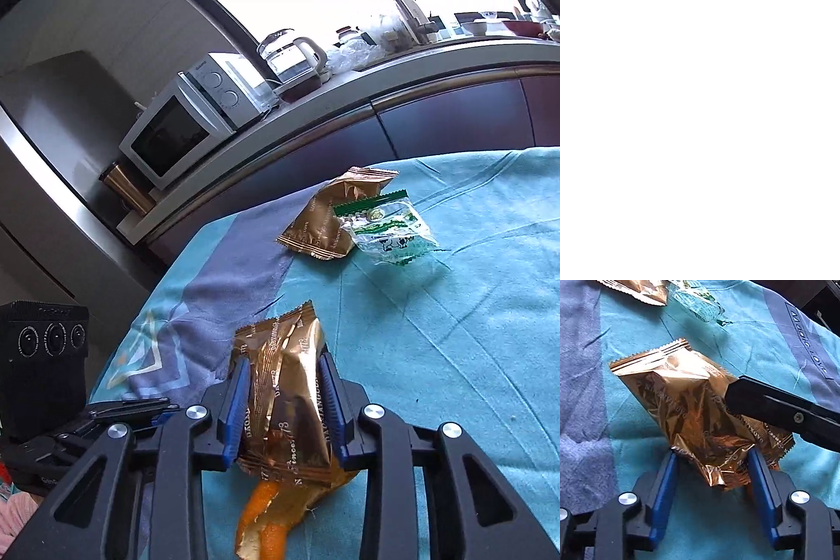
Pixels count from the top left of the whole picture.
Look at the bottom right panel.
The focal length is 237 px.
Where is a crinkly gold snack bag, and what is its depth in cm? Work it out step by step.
Location: (699, 413)
Opposite edges: (668, 441), (734, 376)
Size in the image = sqrt((734 - 668)^2 + (441 - 376)^2) = 93 px
Actual size: about 5.0 cm
Depth = focal length * actual size / size in the image = 237 * 5.0 / 93 = 12.7 cm
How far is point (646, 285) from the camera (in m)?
0.189
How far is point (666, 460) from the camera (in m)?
0.107
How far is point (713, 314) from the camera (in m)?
0.206
